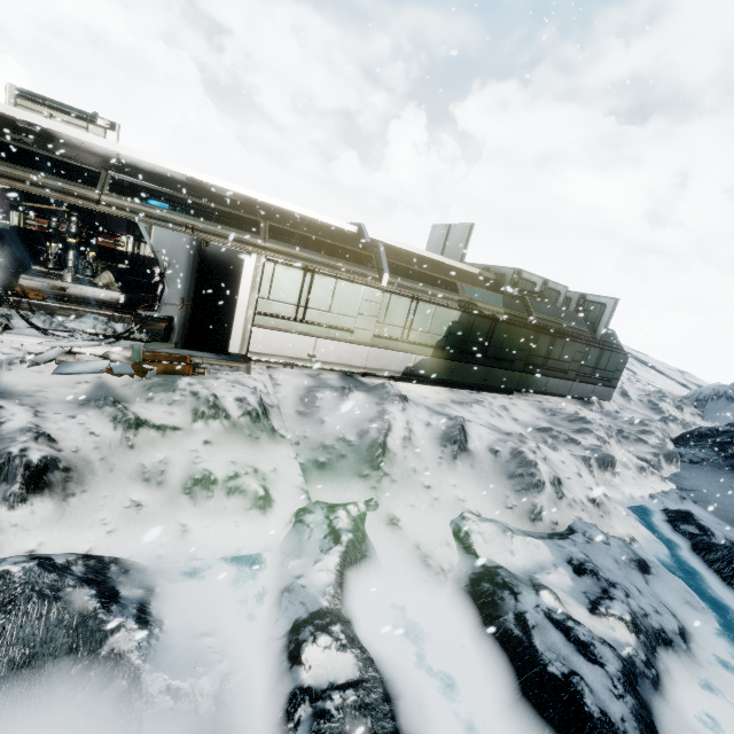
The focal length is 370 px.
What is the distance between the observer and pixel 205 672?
3547mm

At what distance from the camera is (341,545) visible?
17.3 ft

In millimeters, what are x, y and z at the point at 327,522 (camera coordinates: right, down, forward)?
(-614, 2413, 5699)

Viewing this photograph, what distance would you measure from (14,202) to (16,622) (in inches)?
601

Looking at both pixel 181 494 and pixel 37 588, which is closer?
pixel 37 588

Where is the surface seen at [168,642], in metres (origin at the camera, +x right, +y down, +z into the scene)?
(-2.00, 2.77, 3.69)

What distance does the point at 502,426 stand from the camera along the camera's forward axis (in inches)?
446

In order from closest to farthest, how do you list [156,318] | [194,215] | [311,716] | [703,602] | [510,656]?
[311,716] → [510,656] → [703,602] → [156,318] → [194,215]

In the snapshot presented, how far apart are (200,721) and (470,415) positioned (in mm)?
9154

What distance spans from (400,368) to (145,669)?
9876mm

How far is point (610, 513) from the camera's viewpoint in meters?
8.61

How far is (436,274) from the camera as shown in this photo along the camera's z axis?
43.1 ft

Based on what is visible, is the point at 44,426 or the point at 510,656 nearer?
the point at 510,656

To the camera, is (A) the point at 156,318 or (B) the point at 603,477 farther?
(A) the point at 156,318

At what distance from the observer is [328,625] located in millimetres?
3994

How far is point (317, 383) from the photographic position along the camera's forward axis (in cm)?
1007

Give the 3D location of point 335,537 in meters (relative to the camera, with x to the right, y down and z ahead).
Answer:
(-0.46, 2.50, 5.39)

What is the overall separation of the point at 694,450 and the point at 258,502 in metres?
17.8

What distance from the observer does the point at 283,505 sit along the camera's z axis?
19.5ft

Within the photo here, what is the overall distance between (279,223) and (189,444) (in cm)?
776

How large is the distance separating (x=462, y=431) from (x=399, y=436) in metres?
1.76

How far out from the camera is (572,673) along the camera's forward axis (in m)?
4.11

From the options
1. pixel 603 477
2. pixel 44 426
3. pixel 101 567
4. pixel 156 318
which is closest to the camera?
pixel 101 567
